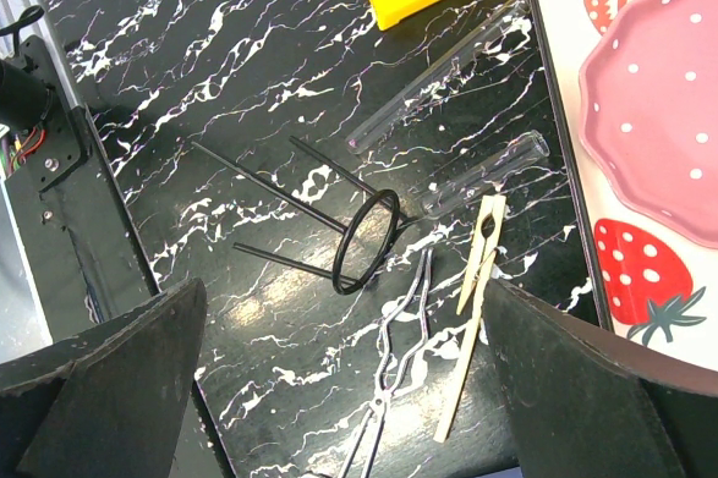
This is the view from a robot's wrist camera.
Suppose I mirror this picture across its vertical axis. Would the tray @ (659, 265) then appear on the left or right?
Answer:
left
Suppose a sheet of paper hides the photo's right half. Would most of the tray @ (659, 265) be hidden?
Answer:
yes
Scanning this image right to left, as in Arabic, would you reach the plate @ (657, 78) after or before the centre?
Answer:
before
